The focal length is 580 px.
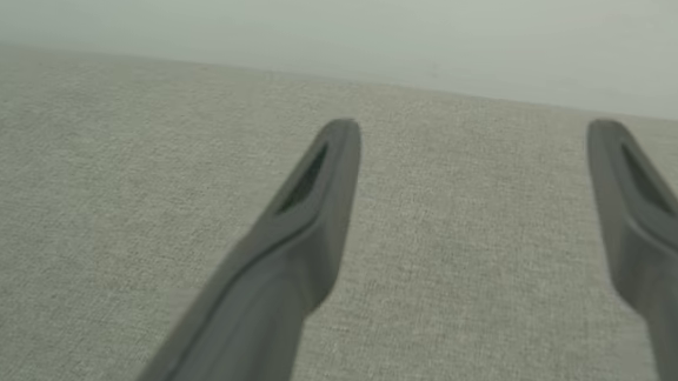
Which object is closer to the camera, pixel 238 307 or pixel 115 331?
pixel 238 307

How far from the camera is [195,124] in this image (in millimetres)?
436

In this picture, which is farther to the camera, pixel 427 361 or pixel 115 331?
pixel 115 331

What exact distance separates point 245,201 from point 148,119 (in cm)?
13.1

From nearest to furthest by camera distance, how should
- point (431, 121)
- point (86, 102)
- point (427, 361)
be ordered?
point (427, 361)
point (431, 121)
point (86, 102)

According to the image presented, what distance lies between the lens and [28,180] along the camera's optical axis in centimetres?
39.0

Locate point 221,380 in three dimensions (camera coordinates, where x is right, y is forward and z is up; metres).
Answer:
(-0.012, 0.070, -0.020)

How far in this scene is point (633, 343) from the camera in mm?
256

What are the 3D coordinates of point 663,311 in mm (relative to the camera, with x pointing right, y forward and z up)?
(42, 71, -16)

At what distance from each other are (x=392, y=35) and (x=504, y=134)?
26.5cm

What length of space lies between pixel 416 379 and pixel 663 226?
7.70 inches

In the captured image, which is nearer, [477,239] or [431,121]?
[477,239]

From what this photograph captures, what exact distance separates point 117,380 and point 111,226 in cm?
10.1

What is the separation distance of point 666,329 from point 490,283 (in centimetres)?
22.6

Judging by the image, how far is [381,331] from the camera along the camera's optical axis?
0.275m

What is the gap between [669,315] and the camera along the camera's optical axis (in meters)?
0.069

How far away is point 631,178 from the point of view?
0.082 metres

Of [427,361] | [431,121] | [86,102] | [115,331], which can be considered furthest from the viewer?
[86,102]

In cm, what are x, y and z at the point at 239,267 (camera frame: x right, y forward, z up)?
(-1.2, 8.2, -1.0)

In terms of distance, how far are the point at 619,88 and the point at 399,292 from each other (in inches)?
16.59

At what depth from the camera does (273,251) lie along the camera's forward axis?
0.084 metres

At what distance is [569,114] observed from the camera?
1.467 ft

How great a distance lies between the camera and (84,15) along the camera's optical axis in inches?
29.44
